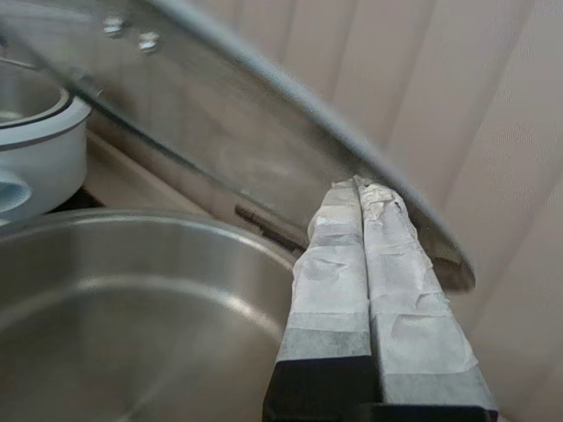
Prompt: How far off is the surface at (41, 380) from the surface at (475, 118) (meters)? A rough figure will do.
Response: roughly 0.41 m

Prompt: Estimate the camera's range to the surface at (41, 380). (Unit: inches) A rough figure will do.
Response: roughly 14 in

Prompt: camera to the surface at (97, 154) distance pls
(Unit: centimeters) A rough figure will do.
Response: roughly 70 cm

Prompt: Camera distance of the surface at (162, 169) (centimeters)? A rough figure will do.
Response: roughly 66 cm

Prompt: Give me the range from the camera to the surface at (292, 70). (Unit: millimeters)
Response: roughly 451 mm

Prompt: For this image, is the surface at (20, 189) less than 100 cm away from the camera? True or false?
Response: true

